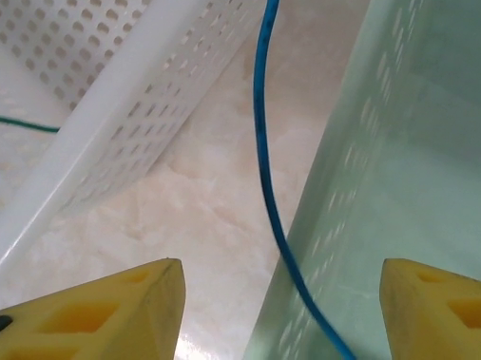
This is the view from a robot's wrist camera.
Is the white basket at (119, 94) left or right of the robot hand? left
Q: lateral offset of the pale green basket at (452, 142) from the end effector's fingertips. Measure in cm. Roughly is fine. 8 cm right
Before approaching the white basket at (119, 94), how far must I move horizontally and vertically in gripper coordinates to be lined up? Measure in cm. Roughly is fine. 4 cm left / 4 cm up
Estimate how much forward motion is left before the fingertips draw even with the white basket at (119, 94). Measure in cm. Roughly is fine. around 2 cm
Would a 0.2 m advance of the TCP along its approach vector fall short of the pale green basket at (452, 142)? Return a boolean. false
